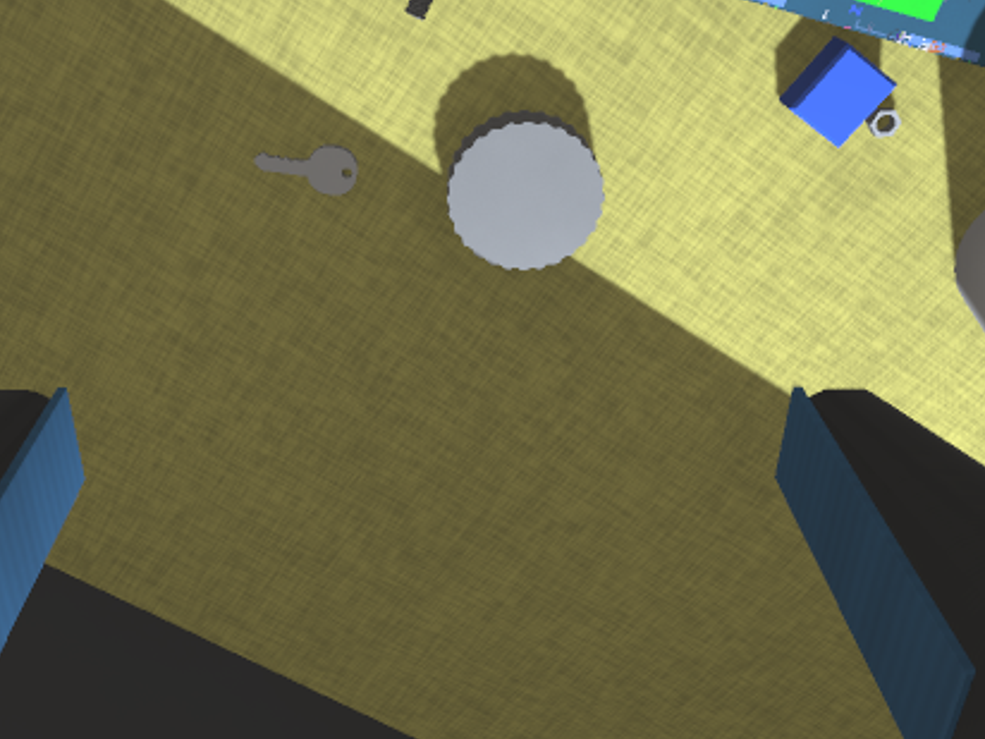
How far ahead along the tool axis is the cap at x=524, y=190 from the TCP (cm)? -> 25.7 centimeters
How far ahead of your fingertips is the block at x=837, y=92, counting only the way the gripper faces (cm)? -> 25.8 centimeters
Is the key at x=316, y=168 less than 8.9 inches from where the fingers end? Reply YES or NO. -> NO
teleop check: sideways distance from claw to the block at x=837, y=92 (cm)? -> right: 14.1 centimeters
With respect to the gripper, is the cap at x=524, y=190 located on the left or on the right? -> right
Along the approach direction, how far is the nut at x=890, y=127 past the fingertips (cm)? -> 26.9 centimeters
